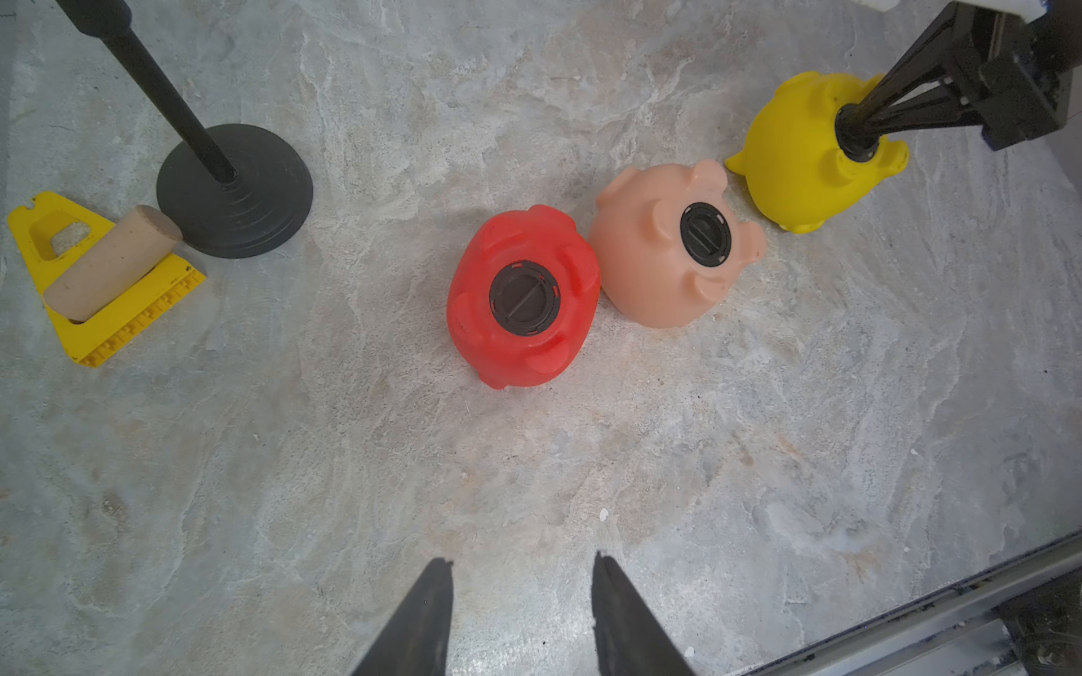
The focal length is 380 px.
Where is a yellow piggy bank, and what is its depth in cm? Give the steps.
Pixel: (806, 181)
Endpoints: (780, 87), (858, 199)
Apparent size = √((858 − 780)² + (199 − 87)²) = 136 px
Physical size ≈ 11.9 cm
Distance from the camera = focal length × physical size / apparent size = 380 × 11.9 / 136 = 33.2 cm
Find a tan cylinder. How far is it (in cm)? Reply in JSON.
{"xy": [141, 240], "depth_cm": 25.7}
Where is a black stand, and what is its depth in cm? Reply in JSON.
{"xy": [234, 179], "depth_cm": 29.7}
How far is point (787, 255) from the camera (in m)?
0.376
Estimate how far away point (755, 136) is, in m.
0.362
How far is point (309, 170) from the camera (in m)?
0.329
